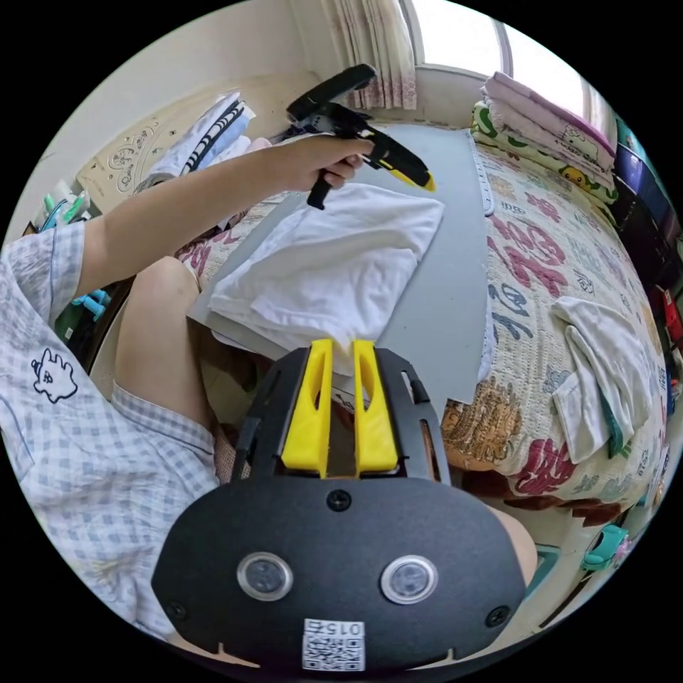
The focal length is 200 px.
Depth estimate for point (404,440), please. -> Looks like 6.5 cm.
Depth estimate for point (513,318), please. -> Looks like 28.8 cm.
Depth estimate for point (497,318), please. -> Looks like 29.1 cm.
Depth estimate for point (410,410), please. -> Looks like 7.5 cm.
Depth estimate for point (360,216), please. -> Looks like 37.4 cm.
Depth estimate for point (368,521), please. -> Looks like 3.9 cm.
